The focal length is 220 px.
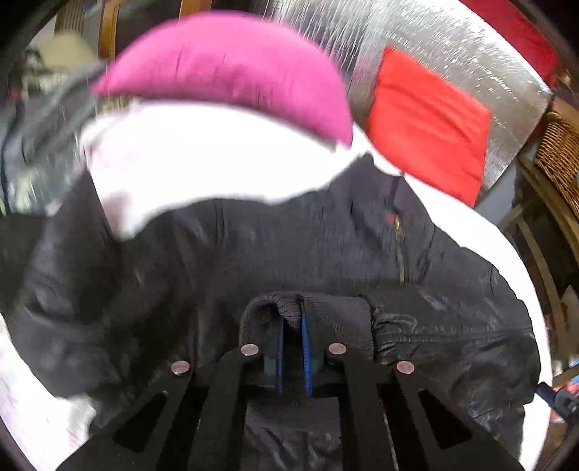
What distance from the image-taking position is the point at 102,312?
0.330 feet

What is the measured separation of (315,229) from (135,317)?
0.584 feet

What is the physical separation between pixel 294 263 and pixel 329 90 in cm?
21.1

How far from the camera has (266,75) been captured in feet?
0.624

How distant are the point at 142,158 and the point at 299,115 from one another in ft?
0.753

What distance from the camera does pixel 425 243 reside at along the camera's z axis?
238 millimetres

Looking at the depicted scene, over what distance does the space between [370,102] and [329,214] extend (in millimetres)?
540

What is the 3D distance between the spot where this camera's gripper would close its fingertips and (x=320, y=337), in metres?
0.045

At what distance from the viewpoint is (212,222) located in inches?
7.78

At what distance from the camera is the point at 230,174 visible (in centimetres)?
26.5

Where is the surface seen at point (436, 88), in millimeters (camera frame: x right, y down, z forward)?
(394, -426, 372)

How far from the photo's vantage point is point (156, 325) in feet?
0.394

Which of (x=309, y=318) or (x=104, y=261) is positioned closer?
(x=309, y=318)

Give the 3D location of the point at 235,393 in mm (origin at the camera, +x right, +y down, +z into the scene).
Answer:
(-16, 44, 57)

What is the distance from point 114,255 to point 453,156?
65.5cm

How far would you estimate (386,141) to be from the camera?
0.416m

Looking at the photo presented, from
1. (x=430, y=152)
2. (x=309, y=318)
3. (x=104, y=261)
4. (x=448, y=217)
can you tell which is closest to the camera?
(x=309, y=318)

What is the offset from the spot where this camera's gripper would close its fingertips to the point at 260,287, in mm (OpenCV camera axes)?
(-22, -5, 37)

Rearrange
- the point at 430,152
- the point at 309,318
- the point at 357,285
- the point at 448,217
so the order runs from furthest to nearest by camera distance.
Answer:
the point at 430,152, the point at 448,217, the point at 357,285, the point at 309,318

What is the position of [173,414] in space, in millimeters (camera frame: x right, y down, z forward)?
(-33, 48, 45)

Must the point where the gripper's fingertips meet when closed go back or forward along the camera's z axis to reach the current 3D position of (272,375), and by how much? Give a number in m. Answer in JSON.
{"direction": "back", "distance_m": 0.061}

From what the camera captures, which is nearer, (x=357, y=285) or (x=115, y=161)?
(x=357, y=285)

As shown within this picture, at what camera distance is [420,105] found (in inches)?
15.44

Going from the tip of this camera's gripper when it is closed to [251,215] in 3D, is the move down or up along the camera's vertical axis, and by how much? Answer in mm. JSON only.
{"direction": "up", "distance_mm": 67}

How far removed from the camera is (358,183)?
25.3 cm

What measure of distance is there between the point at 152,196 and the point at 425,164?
21.01 inches

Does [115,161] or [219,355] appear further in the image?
[115,161]
